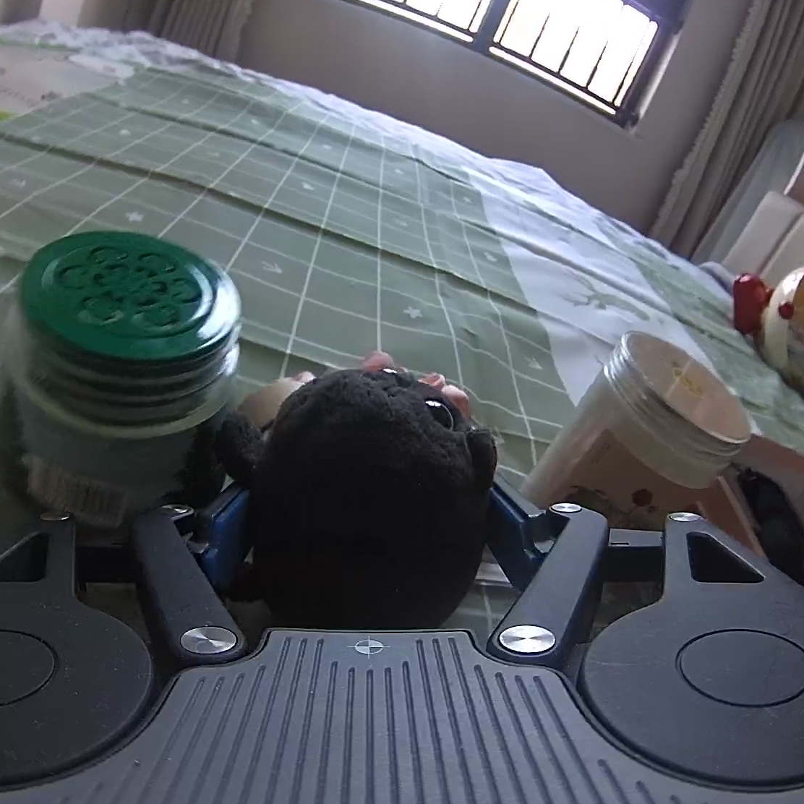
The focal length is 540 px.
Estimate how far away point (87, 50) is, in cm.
70.7
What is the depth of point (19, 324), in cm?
12.0
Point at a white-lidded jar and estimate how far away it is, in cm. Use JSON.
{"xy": [654, 410], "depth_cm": 18.5}
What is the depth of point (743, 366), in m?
0.648
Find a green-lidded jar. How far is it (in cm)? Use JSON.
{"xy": [126, 338], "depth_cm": 12.4}
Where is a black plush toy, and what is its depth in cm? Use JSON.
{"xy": [372, 453], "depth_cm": 11.0}
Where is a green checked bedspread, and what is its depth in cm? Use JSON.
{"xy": [292, 179], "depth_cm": 50.5}
